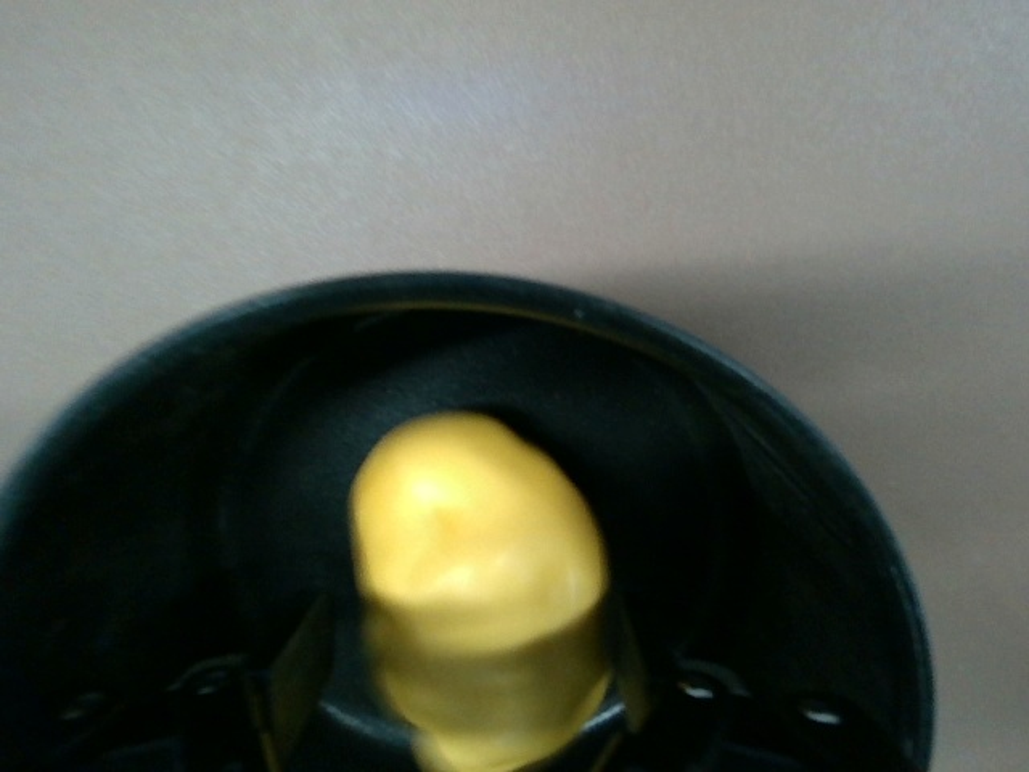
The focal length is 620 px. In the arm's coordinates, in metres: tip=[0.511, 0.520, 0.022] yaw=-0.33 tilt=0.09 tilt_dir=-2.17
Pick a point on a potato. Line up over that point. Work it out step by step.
Potato: pixel (479, 563)
Going straight down, the gripper lands at: (477, 615)
Error right in the image ≈ 0.002 m
Error up in the image ≈ 0.027 m
Image right, in the arm's axes = (cos(yaw), sin(yaw)) = (cos(-0.33), sin(-0.33)) = (0.946, -0.324)
Image up, in the arm's axes = (-sin(yaw), cos(yaw)) = (0.324, 0.946)
Move = error right * image right + error up * image up = 0.002 * (0.946, -0.324) + 0.027 * (0.324, 0.946) = (0.011, 0.025) m
New position = tip + move = (0.511, 0.520) + (0.011, 0.025) = (0.522, 0.545) m
Length of the move = sqrt(0.011^2 + 0.025^2) = 0.027 m
Lined up already (within 0.02 m)? 0.027 >= 0.02, so no
